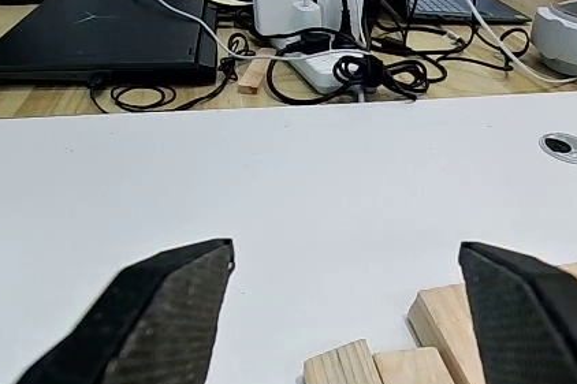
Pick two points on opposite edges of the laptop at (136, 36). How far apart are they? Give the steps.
Real size ~ 25.9 cm
Edges: (3, 36), (209, 36)
Apparent size = 209 - 3 = 206 px
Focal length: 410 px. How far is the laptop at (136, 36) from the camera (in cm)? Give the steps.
Depth = focal length * real size / apparent size = 410 * 25.9 / 206 = 51.5 cm
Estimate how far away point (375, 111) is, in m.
0.47
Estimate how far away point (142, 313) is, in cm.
6.3
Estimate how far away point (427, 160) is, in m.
0.40
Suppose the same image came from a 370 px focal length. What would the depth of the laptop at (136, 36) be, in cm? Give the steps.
Depth = focal length * real size / apparent size = 370 * 25.9 / 206 = 46.5 cm
